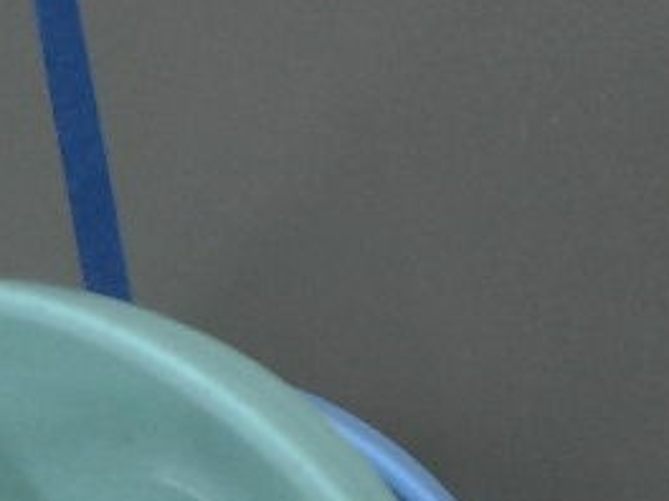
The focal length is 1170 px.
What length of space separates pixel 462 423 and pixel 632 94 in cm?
7.1

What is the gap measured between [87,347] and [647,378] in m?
0.103

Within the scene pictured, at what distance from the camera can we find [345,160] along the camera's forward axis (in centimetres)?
22.9

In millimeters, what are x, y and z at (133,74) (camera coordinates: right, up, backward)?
(-41, 36, -238)

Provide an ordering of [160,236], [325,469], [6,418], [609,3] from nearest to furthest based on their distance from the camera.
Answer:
[325,469], [6,418], [609,3], [160,236]

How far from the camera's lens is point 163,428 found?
0.190 meters

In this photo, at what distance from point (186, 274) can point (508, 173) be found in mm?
68

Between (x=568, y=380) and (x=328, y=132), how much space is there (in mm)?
66

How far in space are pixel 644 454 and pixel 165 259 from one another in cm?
10.0

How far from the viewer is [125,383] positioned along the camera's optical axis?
18.7 cm

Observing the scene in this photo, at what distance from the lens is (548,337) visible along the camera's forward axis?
0.733 feet

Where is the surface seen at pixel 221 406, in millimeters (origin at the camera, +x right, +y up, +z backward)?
(-16, -22, -174)

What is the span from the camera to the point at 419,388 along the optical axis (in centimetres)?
23.0

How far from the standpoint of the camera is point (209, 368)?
17.7 centimetres

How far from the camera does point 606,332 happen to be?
0.724 ft

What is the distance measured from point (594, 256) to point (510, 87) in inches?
1.41

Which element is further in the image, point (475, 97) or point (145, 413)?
point (475, 97)

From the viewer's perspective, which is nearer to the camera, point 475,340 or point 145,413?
point 145,413

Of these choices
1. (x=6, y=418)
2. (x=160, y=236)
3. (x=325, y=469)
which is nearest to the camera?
(x=325, y=469)

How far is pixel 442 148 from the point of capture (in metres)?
0.225

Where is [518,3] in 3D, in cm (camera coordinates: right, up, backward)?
(3.5, 4.7, -21.9)

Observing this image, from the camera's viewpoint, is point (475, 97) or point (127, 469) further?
point (475, 97)

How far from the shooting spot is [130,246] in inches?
9.48
